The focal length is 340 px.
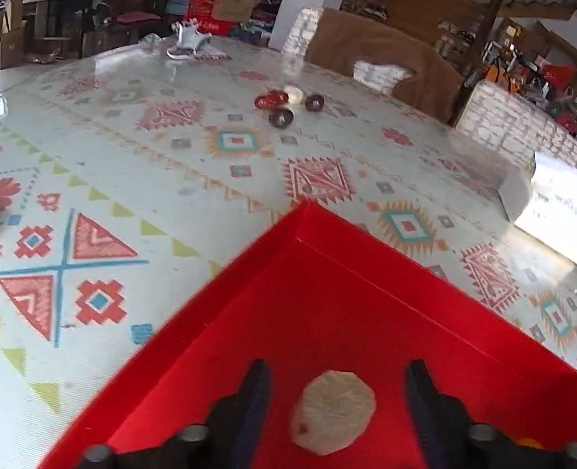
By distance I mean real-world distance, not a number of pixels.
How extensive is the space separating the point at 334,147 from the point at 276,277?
213 millimetres

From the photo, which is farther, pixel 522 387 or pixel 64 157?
pixel 64 157

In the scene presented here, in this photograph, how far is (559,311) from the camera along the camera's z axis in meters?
0.261

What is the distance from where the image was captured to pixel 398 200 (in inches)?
12.60

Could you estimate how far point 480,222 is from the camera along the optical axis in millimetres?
341

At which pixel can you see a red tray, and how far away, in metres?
[340, 244], 0.218 metres

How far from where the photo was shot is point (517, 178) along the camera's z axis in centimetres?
37.3

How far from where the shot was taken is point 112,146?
0.281m

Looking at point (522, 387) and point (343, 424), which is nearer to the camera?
point (343, 424)

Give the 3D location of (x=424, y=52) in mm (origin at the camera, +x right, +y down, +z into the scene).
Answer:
(325, -480, 729)

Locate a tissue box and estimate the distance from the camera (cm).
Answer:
(554, 206), 32.5 cm

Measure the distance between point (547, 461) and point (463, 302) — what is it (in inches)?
5.62

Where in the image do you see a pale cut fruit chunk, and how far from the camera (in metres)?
(333, 420), 0.124 metres

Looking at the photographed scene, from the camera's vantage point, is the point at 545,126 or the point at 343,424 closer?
the point at 343,424

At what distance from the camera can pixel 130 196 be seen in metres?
0.236

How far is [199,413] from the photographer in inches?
5.31

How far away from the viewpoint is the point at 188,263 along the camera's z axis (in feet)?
0.668

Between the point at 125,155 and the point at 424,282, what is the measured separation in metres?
0.265

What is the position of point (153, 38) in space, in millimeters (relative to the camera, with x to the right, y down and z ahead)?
(-285, -402, 567)

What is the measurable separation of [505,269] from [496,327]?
0.138 metres
